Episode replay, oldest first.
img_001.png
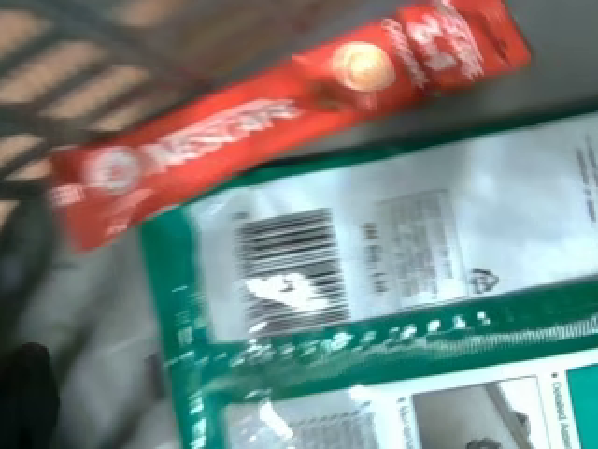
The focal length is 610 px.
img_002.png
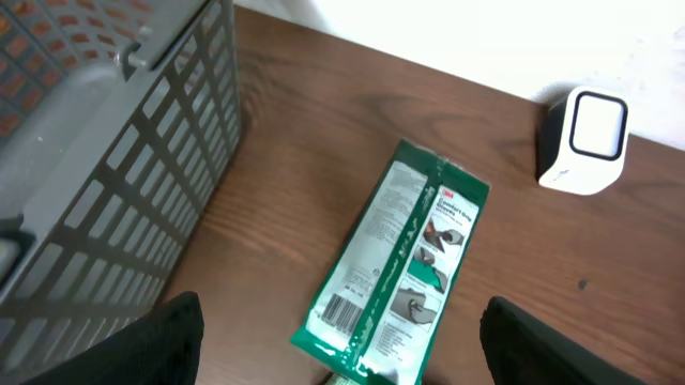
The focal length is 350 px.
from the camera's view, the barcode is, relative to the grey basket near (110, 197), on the right.
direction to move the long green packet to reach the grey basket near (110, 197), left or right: left
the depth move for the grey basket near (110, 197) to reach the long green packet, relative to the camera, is farther
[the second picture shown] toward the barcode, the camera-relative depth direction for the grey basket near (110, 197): farther
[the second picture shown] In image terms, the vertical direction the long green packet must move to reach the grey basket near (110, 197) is up.
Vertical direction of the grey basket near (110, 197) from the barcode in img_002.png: up
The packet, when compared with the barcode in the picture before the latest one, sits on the right.
